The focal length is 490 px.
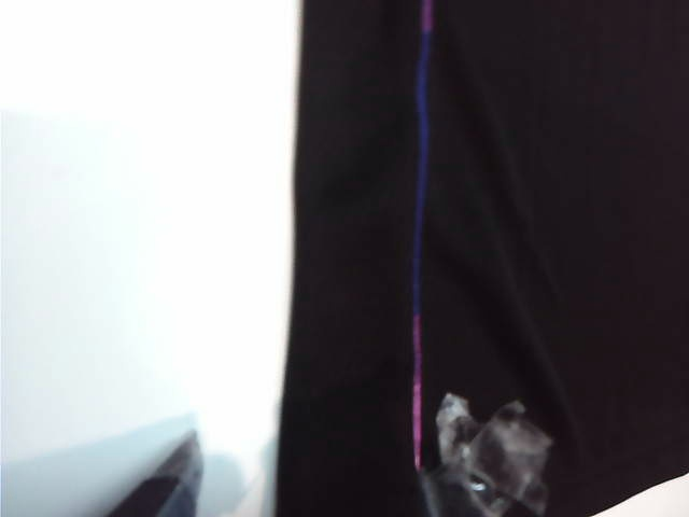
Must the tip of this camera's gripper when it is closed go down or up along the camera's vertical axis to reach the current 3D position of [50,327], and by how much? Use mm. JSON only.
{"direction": "up", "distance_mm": 26}

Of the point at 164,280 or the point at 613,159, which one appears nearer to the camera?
the point at 164,280

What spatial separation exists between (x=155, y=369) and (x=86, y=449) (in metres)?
0.018

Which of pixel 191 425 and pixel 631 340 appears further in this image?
pixel 631 340

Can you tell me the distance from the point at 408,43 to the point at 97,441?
0.406 ft

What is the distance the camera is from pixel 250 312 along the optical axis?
112mm

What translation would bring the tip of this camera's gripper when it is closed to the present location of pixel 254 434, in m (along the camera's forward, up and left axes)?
(0.019, -0.003, 0.014)

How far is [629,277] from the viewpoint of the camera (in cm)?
21.5

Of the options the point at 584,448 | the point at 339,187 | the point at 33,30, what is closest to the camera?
the point at 33,30

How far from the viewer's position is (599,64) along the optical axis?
0.197 metres

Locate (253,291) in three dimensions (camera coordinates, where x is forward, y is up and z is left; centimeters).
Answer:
(11.3, -0.7, 2.3)

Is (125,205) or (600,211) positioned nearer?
(125,205)

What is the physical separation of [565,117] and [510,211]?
51mm

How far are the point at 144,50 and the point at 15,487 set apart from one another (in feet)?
0.279

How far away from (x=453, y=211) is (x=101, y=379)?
0.104 metres

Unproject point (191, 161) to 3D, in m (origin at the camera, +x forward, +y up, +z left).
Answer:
(0.104, 0.021, 0.034)

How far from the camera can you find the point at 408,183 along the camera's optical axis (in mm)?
137

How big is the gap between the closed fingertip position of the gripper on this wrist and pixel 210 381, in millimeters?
28

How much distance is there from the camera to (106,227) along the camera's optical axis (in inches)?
3.72

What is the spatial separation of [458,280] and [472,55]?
7.1cm

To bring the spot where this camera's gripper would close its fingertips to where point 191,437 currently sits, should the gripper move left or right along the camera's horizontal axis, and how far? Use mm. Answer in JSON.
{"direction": "left", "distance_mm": 26}

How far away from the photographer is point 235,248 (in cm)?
11.0

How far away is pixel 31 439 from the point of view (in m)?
0.087

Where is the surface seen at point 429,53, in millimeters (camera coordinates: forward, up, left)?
(144, 60, -22)

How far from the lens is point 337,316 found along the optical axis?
126 millimetres

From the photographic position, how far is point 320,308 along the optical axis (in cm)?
12.3

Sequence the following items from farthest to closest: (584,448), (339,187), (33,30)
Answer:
(584,448)
(339,187)
(33,30)
